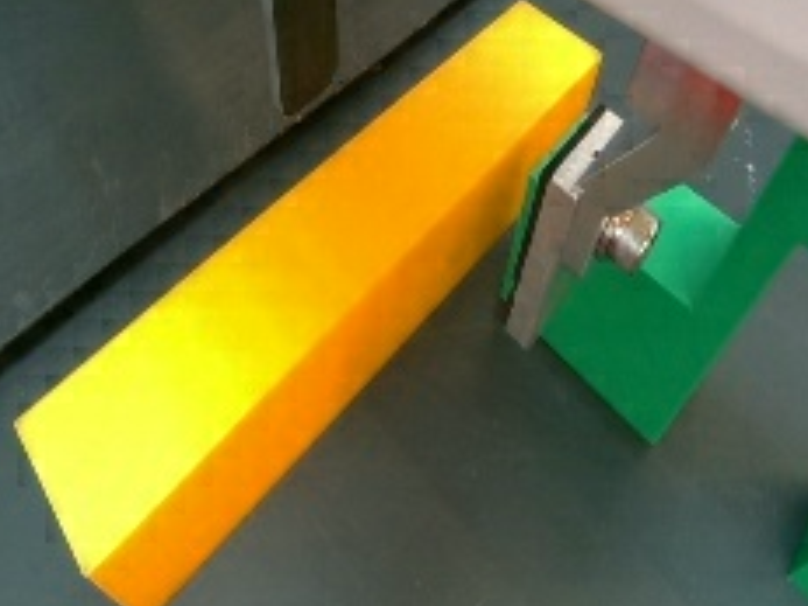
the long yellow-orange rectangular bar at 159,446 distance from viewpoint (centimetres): 12.6
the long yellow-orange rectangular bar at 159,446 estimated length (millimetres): 194
